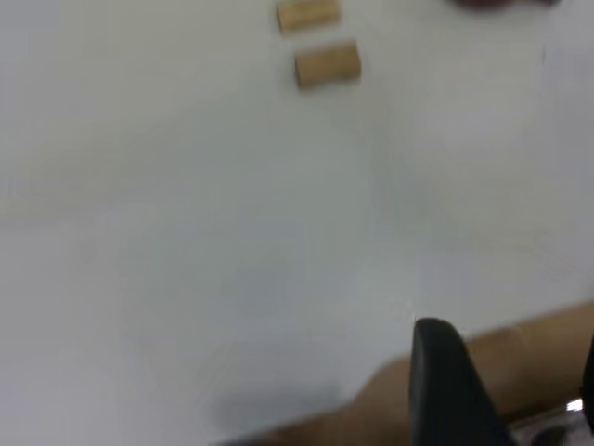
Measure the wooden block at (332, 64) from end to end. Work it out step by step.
Real span ≈ 6.2 cm
Opposite edges: (296, 71), (359, 59)
Span in the image = sqrt((359 - 296)^2 + (71 - 59)^2) = 64 px
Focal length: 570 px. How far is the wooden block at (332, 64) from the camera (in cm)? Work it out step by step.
Distance from the camera = focal length * real span / span in the image = 570 * 6.2 / 64 = 55.2 cm
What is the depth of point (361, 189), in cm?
54.3
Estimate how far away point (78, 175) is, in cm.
55.6
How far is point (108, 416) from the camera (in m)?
0.494
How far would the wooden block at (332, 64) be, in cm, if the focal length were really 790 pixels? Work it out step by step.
Distance from the camera = focal length * real span / span in the image = 790 * 6.2 / 64 = 76.5 cm
